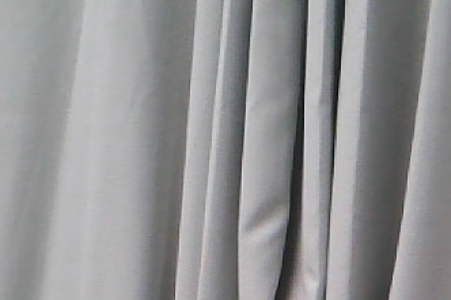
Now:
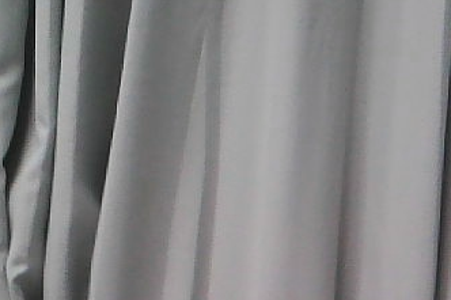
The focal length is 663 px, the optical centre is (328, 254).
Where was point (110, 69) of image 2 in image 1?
[386, 206]
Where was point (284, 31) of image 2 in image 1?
out of view
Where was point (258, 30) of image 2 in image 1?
out of view
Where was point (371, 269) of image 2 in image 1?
out of view
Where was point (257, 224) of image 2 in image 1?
out of view
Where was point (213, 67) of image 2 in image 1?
out of view
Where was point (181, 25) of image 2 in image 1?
out of view
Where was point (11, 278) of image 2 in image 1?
out of view
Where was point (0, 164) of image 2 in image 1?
out of view
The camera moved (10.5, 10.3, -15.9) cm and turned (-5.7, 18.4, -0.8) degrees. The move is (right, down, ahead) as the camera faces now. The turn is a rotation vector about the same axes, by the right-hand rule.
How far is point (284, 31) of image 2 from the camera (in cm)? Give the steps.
Match in image 1: out of view, so can't triangulate
Estimated depth ≈ 73.4 cm
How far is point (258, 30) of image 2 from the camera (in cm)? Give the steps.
Match in image 1: out of view, so can't triangulate
Estimated depth ≈ 77.1 cm
